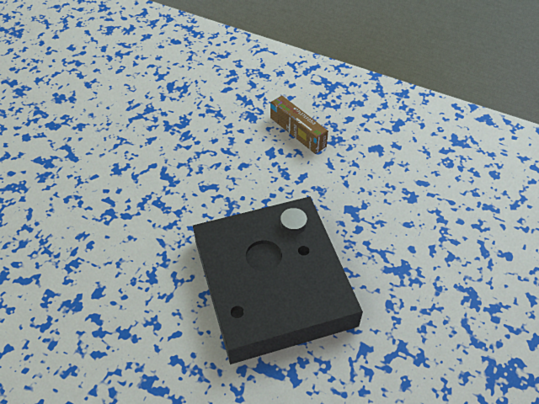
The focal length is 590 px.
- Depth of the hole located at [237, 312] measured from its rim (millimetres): 7
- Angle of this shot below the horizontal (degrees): 52
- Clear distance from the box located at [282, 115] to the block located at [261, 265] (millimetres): 78
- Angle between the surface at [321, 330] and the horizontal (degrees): 90
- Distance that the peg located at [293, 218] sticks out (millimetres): 9
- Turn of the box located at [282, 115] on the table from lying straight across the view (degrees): 49
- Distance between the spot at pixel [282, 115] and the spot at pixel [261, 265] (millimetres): 190
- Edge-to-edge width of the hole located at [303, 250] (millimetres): 10
